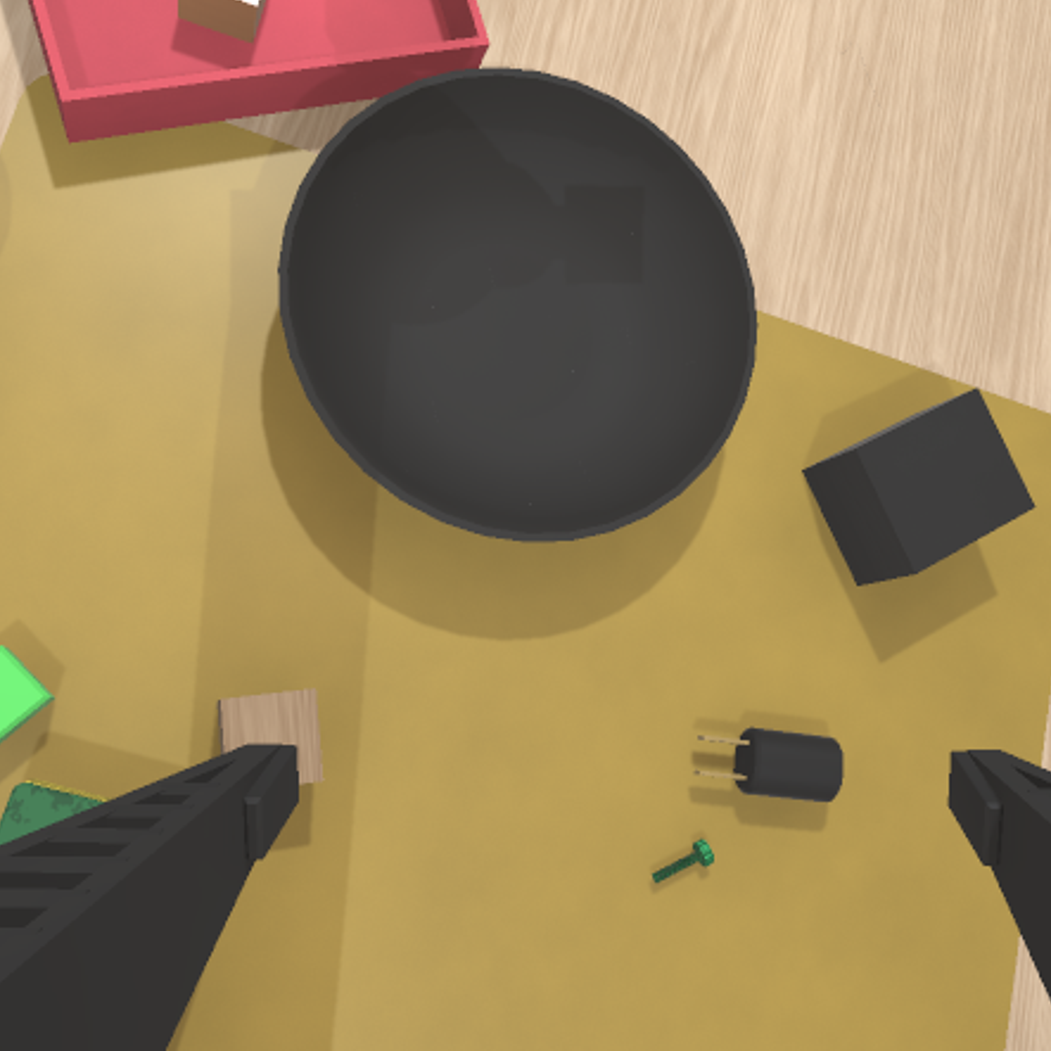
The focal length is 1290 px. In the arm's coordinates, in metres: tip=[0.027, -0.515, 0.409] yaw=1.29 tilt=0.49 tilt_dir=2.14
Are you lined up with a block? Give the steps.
Block: pixel (276, 727)
Spot straight below the gripper: (318, 744)
Gap right in the picture ≈ -0.017 m
Gap up in the picture ≈ 0.005 m
Picture right, in the arm's axes = (cos(yaw), sin(yaw)) = (cos(1.29), sin(1.29)) = (0.277, 0.961)
Picture up, in the arm's axes = (-sin(yaw), cos(yaw)) = (-0.961, 0.277)
Move = gap right · picture right + gap up · picture up = -0.017 · (0.277, 0.961) + 0.005 · (-0.961, 0.277) = (-0.010, -0.015) m
Goal = tip + move = (0.027, -0.515) + (-0.010, -0.015) = (0.017, -0.530) m
Length of the move = √((-0.010)² + (-0.015)²) = 0.018 m
Lined up (within 0.02 m)? 0.018 < 0.02, so yes
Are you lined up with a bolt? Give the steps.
Bolt: pixel (686, 862)
Spot straight below the gripper: (318, 744)
Gap right in the picture ≈ 0.132 m
Gap up in the picture ≈ -0.042 m
Picture right, in the arm's axes = (cos(yaw), sin(yaw)) = (cos(1.29), sin(1.29)) = (0.277, 0.961)
Picture up, in the arm's axes = (-sin(yaw), cos(yaw)) = (-0.961, 0.277)
Move = gap right · picture right + gap up · picture up = 0.132 · (0.277, 0.961) + (-0.042) · (-0.961, 0.277) = (0.077, 0.115) m
Goal = tip + move = (0.027, -0.515) + (0.077, 0.115) = (0.104, -0.400) m
Length of the move = √(0.077² + 0.115²) = 0.138 m
Lined up (within 0.02 m)? 0.138 ≥ 0.02, so no
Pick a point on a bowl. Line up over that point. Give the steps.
Bowl: pixel (518, 304)
Spot straight below the gripper: (318, 744)
Gap right in the picture ≈ 0.065 m
Gap up in the picture ≈ 0.163 m
Picture right, in the arm's axes = (cos(yaw), sin(yaw)) = (cos(1.29), sin(1.29)) = (0.277, 0.961)
Picture up, in the arm's axes = (-sin(yaw), cos(yaw)) = (-0.961, 0.277)
Move = gap right · picture right + gap up · picture up = 0.065 · (0.277, 0.961) + 0.163 · (-0.961, 0.277) = (-0.139, 0.108) m
Goal = tip + move = (0.027, -0.515) + (-0.139, 0.108) = (-0.112, -0.407) m
Length of the move = √((-0.139)² + 0.108²) = 0.176 m
Already lined up (within 0.02 m)? 0.176 ≥ 0.02, so no
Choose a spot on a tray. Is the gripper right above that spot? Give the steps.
Tray: pixel (304, 13)
Spot straight below the gripper: (318, 744)
Gap right in the picture ≈ -0.019 m
Gap up in the picture ≈ 0.267 m
Picture right, in the arm's axes = (cos(yaw), sin(yaw)) = (cos(1.29), sin(1.29)) = (0.277, 0.961)
Picture up, in the arm's axes = (-sin(yaw), cos(yaw)) = (-0.961, 0.277)
Move = gap right · picture right + gap up · picture up = -0.019 · (0.277, 0.961) + 0.267 · (-0.961, 0.277) = (-0.262, 0.056) m
Goal = tip + move = (0.027, -0.515) + (-0.262, 0.056) = (-0.235, -0.459) m
Length of the move = √((-0.262)² + 0.056²) = 0.268 m
Lined up (within 0.02 m)? 0.268 ≥ 0.02, so no
